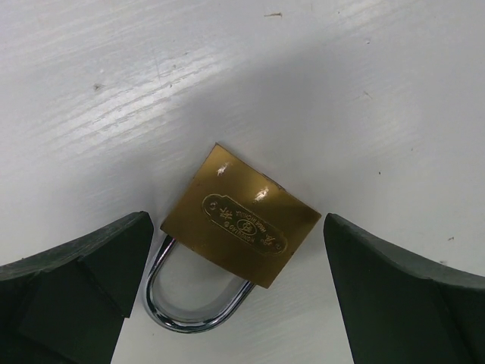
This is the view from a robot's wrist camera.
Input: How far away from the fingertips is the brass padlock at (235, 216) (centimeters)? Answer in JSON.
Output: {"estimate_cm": 0.4}
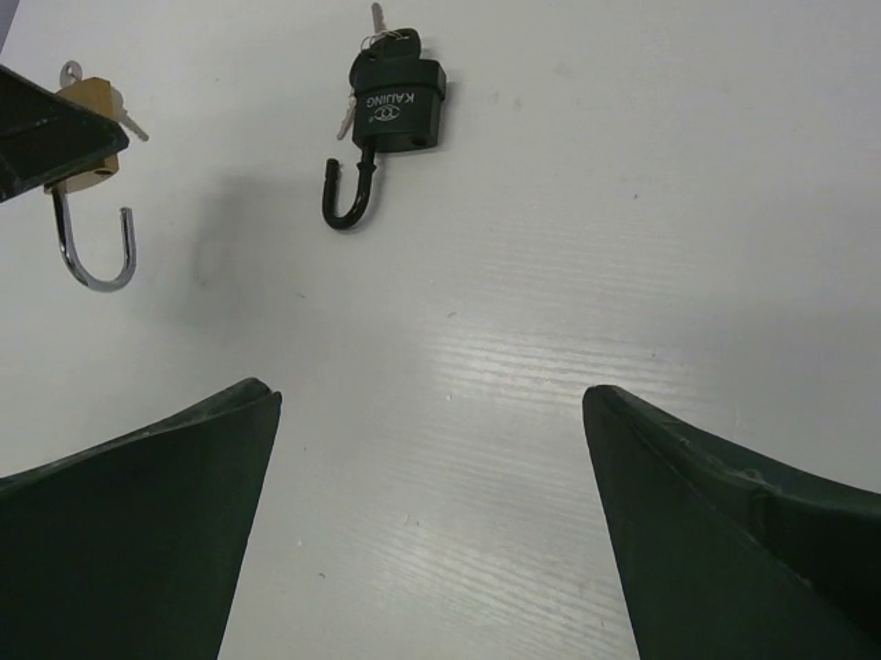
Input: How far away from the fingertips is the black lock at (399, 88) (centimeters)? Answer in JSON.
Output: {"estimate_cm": 24.2}
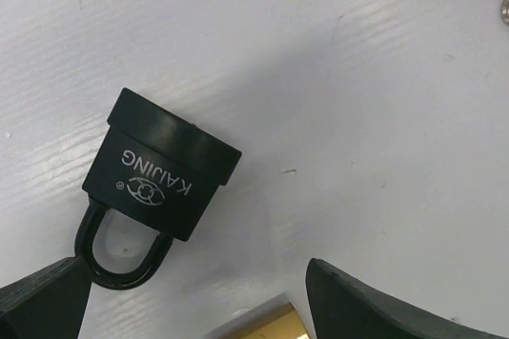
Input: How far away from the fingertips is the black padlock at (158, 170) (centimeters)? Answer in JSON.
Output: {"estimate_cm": 4.1}
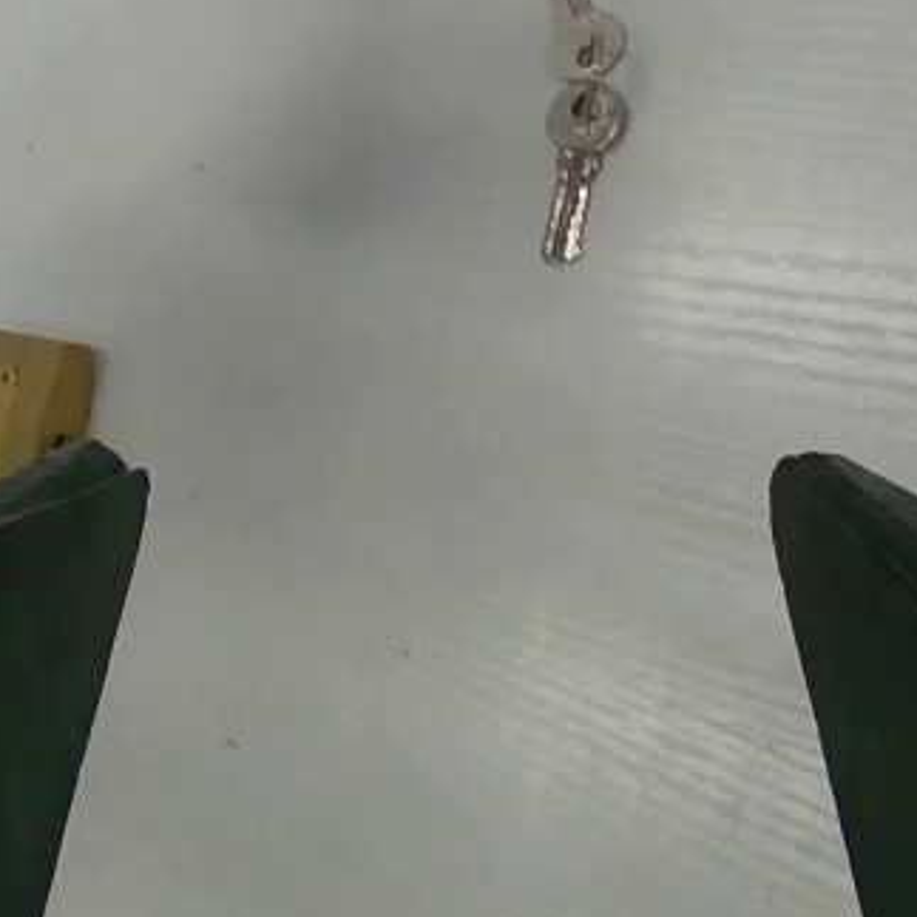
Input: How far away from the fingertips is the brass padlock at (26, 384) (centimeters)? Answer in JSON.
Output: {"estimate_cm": 24.7}
